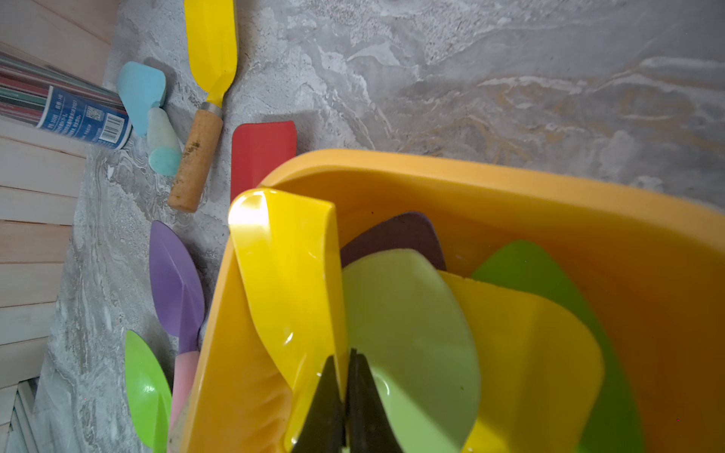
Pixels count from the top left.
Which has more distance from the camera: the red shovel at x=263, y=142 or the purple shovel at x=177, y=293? The purple shovel is farther.
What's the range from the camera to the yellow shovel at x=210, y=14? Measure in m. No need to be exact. About 0.22 m from the camera.
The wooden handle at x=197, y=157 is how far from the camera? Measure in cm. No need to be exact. Close to 21 cm.
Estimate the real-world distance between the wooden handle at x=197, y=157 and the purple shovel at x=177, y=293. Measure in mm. ~117 mm
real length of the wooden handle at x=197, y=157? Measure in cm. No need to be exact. I'd guess 8 cm.
